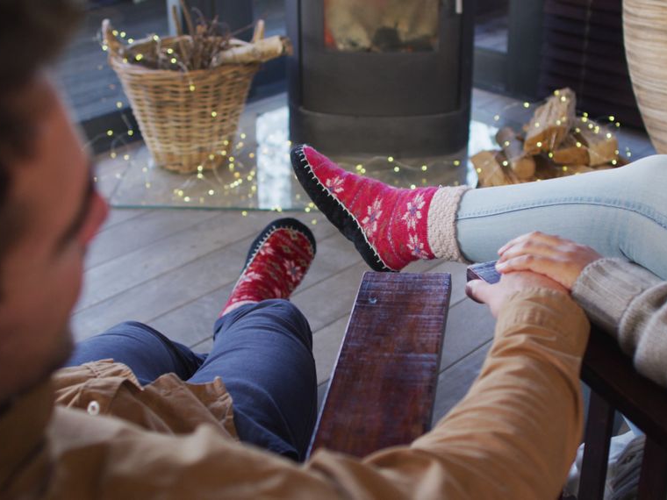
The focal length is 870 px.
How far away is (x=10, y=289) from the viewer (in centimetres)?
44

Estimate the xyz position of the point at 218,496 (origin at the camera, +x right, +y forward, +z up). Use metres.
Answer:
(-0.07, 0.52, -0.15)

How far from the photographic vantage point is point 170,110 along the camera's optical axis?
233 cm

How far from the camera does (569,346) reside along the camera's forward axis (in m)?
0.78

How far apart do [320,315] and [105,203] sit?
1381 millimetres

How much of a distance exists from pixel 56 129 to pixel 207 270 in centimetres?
164

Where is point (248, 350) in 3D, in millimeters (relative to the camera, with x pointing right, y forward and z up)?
(-111, 1150, -132)

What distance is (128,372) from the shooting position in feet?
2.96

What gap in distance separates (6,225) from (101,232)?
1.90m

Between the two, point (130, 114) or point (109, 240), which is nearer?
point (109, 240)

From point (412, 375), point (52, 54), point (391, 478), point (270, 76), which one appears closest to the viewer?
point (52, 54)

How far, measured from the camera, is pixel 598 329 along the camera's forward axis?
866 mm

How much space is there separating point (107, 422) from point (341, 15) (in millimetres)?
1976

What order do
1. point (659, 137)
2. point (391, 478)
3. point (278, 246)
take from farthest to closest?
point (659, 137)
point (278, 246)
point (391, 478)

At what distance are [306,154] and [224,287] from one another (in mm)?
555

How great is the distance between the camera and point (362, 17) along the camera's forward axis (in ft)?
7.88

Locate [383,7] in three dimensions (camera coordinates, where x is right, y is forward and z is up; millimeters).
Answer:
(139, 2387, 666)

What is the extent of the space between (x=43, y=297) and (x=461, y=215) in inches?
34.3

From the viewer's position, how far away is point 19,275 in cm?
44

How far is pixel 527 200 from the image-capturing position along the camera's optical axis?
46.8 inches

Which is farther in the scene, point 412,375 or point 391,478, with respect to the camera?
point 412,375

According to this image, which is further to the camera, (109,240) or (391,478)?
(109,240)

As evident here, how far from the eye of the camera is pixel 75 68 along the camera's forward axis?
2.81m
